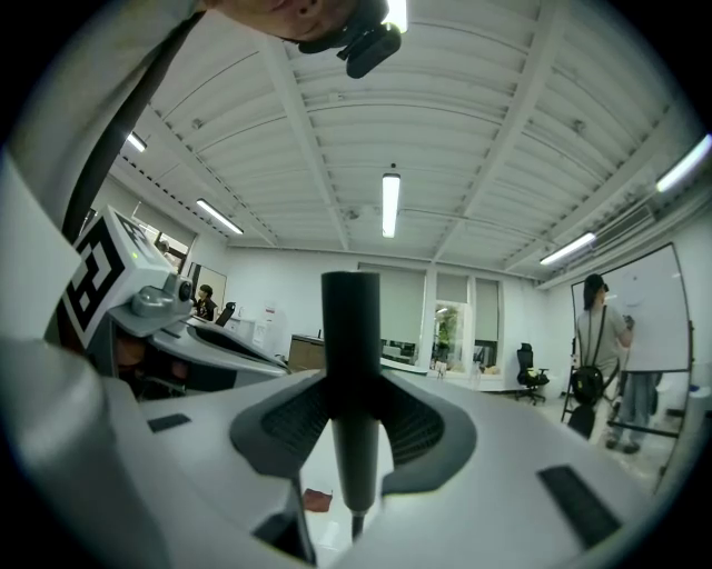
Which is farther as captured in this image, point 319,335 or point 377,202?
point 319,335

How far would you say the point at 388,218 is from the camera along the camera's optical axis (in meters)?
2.118

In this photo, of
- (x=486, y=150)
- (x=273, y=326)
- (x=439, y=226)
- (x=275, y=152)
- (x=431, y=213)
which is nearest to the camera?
(x=486, y=150)

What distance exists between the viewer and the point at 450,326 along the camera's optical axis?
3254 mm

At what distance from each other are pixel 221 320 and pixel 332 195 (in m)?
2.881

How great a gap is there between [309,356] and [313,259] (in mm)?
2115

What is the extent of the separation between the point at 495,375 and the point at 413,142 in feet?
14.047

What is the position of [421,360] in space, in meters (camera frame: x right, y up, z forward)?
(1.234, -1.470, 3.033)

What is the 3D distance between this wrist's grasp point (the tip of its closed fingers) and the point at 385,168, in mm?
2183

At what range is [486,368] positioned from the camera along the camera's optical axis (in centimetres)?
285.4

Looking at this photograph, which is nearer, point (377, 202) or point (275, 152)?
point (275, 152)

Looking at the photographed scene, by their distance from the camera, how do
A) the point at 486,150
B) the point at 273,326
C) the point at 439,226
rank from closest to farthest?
the point at 486,150, the point at 439,226, the point at 273,326

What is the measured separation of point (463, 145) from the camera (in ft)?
3.984

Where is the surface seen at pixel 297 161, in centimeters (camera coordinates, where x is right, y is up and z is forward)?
(-74.8, 153.9, 173.4)

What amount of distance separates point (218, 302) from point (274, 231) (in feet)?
7.870

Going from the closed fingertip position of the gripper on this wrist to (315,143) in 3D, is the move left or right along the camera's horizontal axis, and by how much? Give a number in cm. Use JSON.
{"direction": "left", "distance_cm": 44.7}

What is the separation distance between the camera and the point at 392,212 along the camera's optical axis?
1.999 metres

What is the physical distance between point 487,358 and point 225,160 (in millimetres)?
5872

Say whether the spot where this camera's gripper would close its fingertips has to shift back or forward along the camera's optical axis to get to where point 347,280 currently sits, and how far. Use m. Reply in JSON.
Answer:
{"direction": "back", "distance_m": 0.030}

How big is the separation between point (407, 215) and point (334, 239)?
170.6 centimetres

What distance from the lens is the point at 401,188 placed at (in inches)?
78.07

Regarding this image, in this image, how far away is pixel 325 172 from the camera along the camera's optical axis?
5.964 ft

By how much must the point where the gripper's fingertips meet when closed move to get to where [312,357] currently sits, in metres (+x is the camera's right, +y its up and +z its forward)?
(-0.788, -1.180, 2.612)

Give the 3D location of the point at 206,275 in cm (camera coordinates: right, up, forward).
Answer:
(-378.6, 27.3, 335.2)

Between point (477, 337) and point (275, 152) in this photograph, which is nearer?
point (275, 152)

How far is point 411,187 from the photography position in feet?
6.351

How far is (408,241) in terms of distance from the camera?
322.0 centimetres
